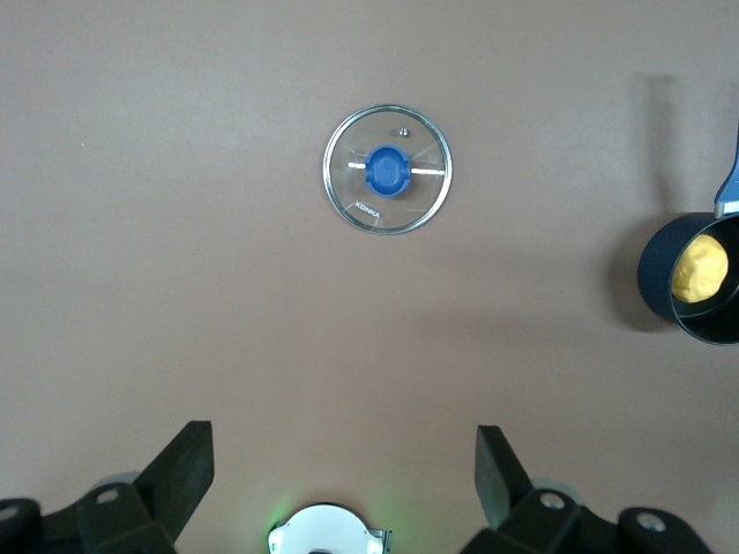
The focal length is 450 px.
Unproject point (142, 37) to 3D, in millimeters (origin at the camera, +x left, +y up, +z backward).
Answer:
(298, 316, -572)

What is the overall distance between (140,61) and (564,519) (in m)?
0.683

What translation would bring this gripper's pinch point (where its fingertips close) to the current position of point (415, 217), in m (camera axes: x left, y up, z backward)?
(-0.068, 0.151, -0.455)

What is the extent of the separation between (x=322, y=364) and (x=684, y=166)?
1.877 ft

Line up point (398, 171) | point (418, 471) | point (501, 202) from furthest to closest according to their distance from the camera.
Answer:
point (418, 471) → point (501, 202) → point (398, 171)

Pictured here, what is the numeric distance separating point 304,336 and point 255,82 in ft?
1.161

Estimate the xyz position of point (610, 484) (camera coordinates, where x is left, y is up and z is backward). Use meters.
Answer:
(-0.376, -0.321, -0.704)

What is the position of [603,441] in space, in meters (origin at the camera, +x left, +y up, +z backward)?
(-0.356, -0.247, -0.687)

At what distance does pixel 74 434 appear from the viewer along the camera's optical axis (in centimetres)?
70.2

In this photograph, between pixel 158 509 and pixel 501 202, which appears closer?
pixel 158 509

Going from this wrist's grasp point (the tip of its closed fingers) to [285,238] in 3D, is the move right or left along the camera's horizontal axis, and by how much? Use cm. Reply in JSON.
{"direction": "left", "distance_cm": 11.2}

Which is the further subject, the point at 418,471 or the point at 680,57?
the point at 418,471

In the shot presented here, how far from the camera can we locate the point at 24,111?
1.950 feet

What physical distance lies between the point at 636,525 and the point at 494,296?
55.9 centimetres

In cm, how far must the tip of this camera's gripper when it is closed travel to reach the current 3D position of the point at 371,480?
60.3

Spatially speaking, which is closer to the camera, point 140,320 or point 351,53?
point 351,53

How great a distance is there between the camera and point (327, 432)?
0.693 meters

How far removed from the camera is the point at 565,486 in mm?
706

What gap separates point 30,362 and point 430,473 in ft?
2.096

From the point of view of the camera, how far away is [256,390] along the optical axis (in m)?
0.680

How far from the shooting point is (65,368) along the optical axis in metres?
0.677

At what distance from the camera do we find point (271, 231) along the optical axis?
626 millimetres

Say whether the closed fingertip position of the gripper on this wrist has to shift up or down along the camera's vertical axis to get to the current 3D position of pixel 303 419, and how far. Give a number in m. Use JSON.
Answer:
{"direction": "down", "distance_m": 0.150}

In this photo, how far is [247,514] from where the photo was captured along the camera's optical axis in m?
0.730

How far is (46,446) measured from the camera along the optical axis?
70.7 centimetres

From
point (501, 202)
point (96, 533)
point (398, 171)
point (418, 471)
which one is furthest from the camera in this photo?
point (418, 471)

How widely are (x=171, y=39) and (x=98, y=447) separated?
618mm
